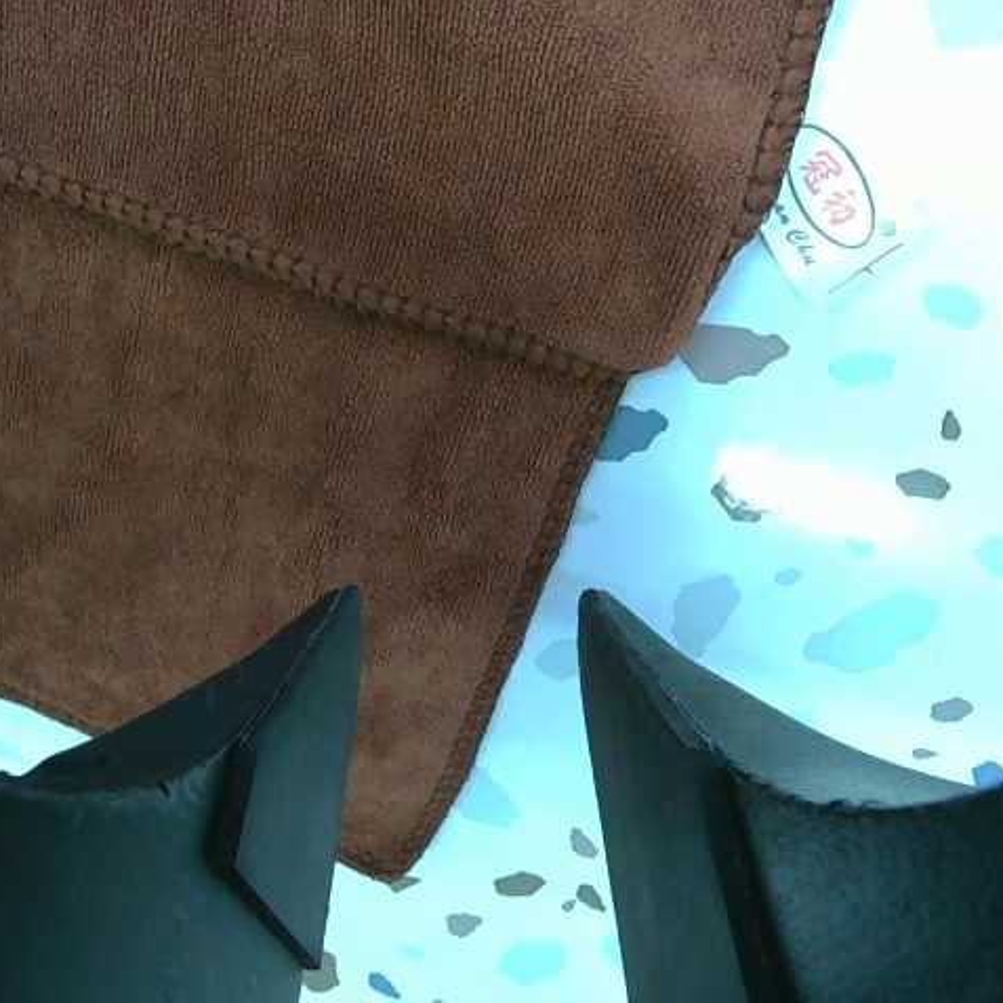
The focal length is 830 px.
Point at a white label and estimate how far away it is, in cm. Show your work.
Pixel: (833, 230)
Edges: (793, 157), (875, 276)
Apparent size = sqrt((875 - 793)**2 + (276 - 157)**2) = 145 px
True size ~ 2.7 cm
Distance = focal length * true size / apparent size = 830 * 2.7 / 145 = 15.5 cm
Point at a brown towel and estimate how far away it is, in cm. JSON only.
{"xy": [209, 310], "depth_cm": 17.1}
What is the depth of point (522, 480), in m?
0.17
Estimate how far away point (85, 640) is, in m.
0.21
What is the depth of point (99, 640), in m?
0.21
